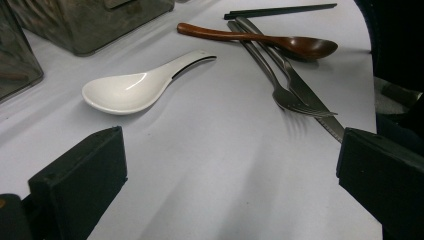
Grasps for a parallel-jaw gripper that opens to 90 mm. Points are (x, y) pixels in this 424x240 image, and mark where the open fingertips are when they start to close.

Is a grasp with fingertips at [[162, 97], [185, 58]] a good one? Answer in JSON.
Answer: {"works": false, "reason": "finger_hits_object"}

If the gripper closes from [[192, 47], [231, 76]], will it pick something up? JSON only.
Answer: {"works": false, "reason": "slips"}

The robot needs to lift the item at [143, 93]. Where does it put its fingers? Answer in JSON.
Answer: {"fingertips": [[138, 68], [182, 109]]}

